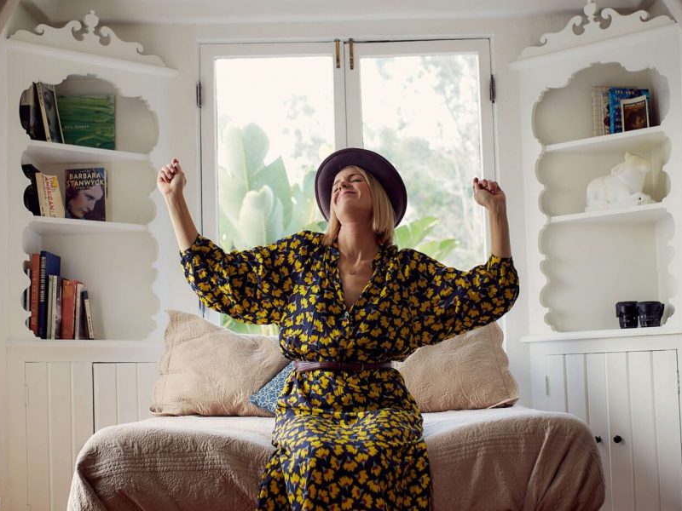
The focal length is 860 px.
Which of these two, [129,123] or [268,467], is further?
[129,123]

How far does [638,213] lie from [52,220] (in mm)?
2545

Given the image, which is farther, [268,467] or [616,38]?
[616,38]

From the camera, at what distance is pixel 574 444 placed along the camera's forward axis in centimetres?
240

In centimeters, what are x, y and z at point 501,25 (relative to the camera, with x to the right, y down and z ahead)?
(75, -108, 403)

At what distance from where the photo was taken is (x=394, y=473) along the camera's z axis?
2.23 m

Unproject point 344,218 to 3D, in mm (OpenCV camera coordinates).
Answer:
(12, -117, 2729)

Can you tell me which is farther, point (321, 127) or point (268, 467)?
point (321, 127)

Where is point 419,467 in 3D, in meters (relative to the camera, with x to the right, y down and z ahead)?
(0.21, 0.57, 2.32)

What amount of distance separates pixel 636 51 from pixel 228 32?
184 centimetres

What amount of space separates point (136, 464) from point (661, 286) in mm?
2663

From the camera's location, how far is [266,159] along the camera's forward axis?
4.03 meters

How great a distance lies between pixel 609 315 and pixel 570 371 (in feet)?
1.48

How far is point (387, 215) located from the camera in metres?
2.78

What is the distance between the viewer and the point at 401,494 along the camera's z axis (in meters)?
2.24

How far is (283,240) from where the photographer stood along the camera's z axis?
8.99 ft

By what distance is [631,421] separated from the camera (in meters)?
3.58

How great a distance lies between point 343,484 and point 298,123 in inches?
89.1

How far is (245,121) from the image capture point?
4.05m

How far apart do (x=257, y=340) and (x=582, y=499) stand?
157 centimetres

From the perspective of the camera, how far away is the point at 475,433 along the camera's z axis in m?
2.41
